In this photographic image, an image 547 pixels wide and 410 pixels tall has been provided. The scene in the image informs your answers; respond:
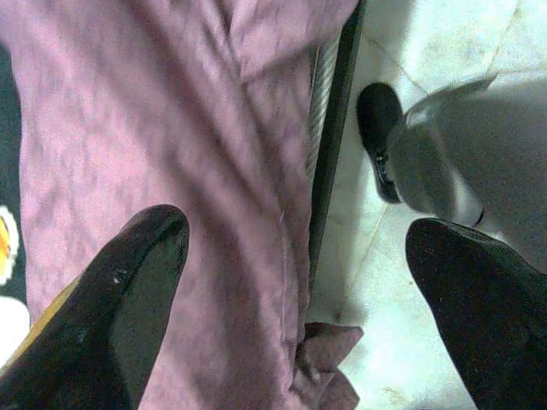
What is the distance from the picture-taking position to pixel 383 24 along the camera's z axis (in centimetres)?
56.4

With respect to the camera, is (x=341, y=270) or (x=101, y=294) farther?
(x=341, y=270)

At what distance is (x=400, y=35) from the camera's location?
565 mm

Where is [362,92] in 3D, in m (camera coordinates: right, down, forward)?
(0.143, -0.181, 0.569)

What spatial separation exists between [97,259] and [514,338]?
0.081 metres

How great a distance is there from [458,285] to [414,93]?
56.5 cm

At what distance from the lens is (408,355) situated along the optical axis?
2.253 ft

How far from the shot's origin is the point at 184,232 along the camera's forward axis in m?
0.103

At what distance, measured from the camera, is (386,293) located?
2.133 ft

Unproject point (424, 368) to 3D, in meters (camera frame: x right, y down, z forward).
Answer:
(0.298, 0.322, 0.690)

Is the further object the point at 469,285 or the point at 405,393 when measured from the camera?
the point at 405,393

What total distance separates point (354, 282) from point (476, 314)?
2.017 ft

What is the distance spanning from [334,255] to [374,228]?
92mm

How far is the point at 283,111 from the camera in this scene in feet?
0.721

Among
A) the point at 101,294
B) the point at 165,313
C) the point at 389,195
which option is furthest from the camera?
the point at 389,195

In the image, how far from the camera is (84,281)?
6.5cm

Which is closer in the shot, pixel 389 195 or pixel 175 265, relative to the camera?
pixel 175 265

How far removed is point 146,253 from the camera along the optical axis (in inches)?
2.85

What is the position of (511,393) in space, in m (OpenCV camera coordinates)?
(0.044, 0.035, 0.064)

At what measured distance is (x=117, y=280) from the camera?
6.4cm

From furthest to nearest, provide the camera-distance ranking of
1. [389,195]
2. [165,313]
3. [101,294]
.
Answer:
[389,195] → [165,313] → [101,294]

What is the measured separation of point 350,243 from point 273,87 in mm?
483
